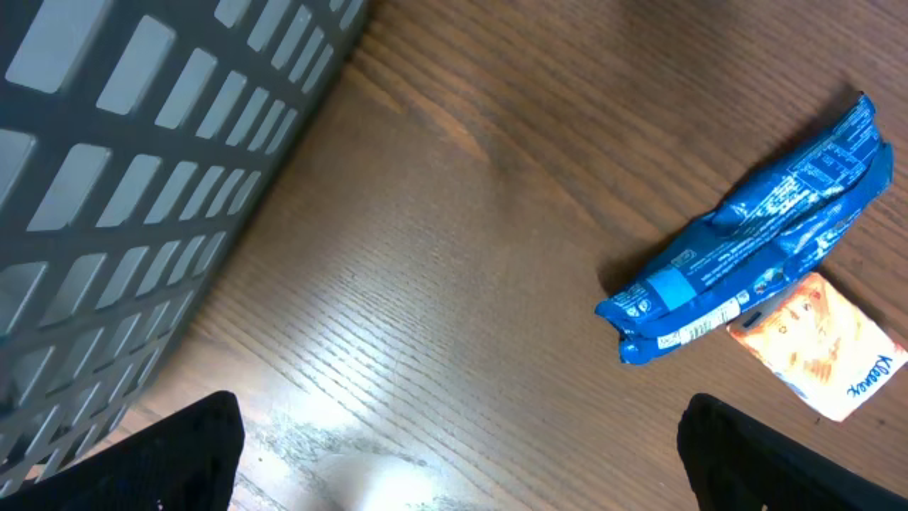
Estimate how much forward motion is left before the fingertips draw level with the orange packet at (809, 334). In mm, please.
Around 134 millimeters
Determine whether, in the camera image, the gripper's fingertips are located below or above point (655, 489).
Above
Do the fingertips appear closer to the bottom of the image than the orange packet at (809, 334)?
Yes
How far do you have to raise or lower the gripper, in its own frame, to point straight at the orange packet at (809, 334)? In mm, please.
Down 75 millimeters
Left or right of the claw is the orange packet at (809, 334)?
Right
